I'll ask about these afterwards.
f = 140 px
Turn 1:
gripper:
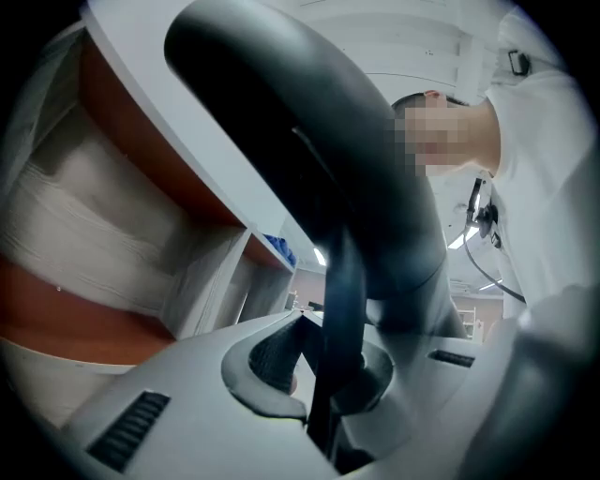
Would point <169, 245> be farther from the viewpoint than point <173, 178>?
Yep

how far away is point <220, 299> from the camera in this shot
~6.7 inches

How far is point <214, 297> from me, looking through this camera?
~6.6 inches

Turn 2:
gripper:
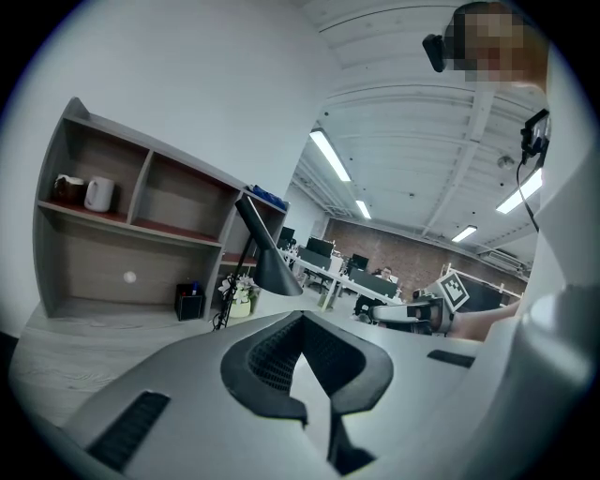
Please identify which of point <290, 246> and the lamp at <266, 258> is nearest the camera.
The lamp at <266, 258>

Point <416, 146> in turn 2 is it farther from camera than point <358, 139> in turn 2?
Nope

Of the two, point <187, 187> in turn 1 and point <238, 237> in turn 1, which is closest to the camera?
Point <187, 187> in turn 1

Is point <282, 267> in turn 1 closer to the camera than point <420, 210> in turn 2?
Yep

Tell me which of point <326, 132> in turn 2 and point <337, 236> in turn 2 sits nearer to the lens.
Point <326, 132> in turn 2

